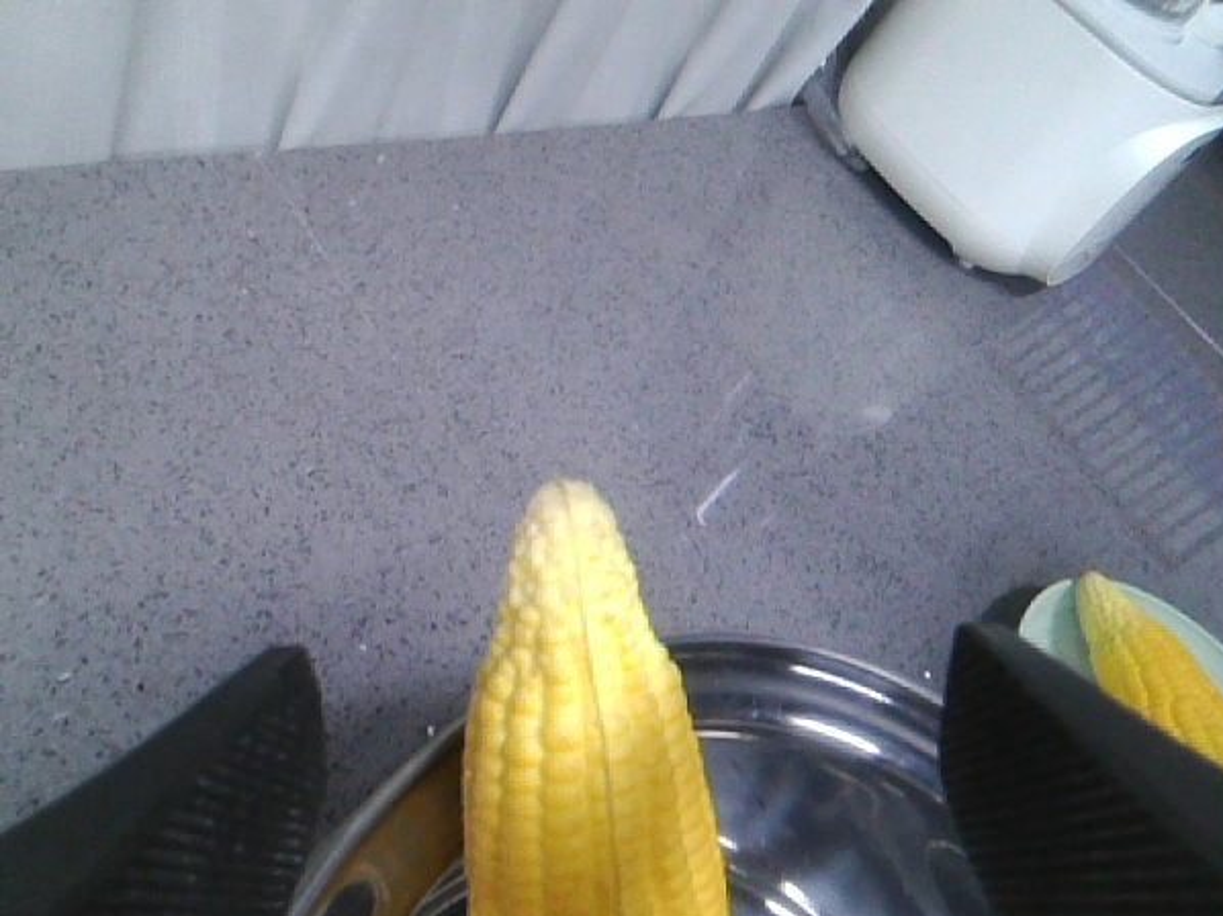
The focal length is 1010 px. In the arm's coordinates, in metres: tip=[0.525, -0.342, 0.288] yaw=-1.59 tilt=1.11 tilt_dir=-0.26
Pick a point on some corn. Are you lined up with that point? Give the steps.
Corn: at (594, 859)
Going straight down, the gripper lands at: (464, 839)
Offset right in the picture ≈ 0.018 m
Offset up in the picture ≈ -0.003 m
Picture right, in the arm's axes = (cos(yaw), sin(yaw)) = (cos(-1.59), sin(-1.59)) = (-0.019, -1.000)
Picture up, in the arm's axes = (-sin(yaw), cos(yaw)) = (1.000, -0.019)
Move = offset right × picture right + offset up × picture up = 0.018 × (-0.019, -1.000) + (-0.003) × (1.000, -0.019) = (-0.003, -0.018) m
New position = tip + move = (0.525, -0.342) + (-0.003, -0.018) = (0.522, -0.360) m
Length of the move = √((-0.003)² + (-0.018)²) = 0.018 m
Lined up (within 0.02 m)? 0.018 < 0.02, so yes
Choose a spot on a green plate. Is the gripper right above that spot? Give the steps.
Green plate: at (1048, 624)
Going straight down, the gripper lands at: (464, 839)
Offset right in the picture ≈ 0.311 m
Offset up in the picture ≈ 0.177 m
Picture right, in the arm's axes = (cos(yaw), sin(yaw)) = (cos(-1.59), sin(-1.59)) = (-0.019, -1.000)
Picture up, in the arm's axes = (-sin(yaw), cos(yaw)) = (1.000, -0.019)
Move = offset right × picture right + offset up × picture up = 0.311 × (-0.019, -1.000) + 0.177 × (1.000, -0.019) = (0.171, -0.314) m
New position = tip + move = (0.525, -0.342) + (0.171, -0.314) = (0.696, -0.656) m
Length of the move = √(0.171² + (-0.314)²) = 0.358 m
Lined up (within 0.02 m)? 0.358 ≥ 0.02, so no
